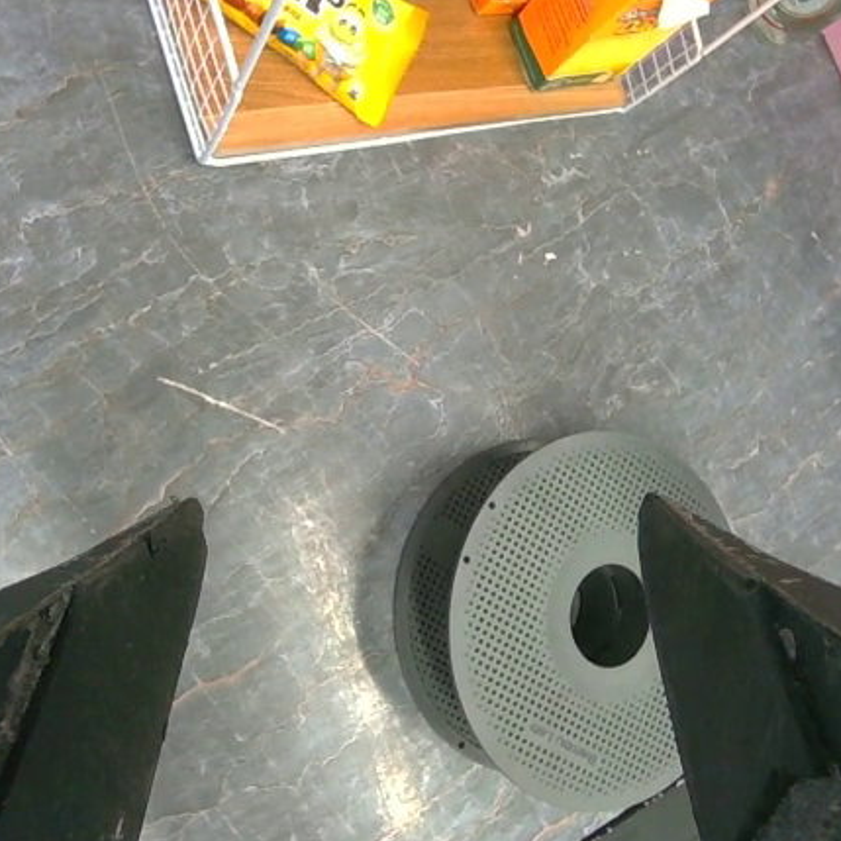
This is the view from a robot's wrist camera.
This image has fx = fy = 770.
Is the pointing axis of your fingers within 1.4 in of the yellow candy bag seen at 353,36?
no
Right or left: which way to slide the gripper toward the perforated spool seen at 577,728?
right
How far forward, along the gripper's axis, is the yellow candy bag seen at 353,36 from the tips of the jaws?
33.4 cm
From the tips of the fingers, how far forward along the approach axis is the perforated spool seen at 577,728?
5.2 cm
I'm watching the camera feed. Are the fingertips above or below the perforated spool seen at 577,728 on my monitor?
above
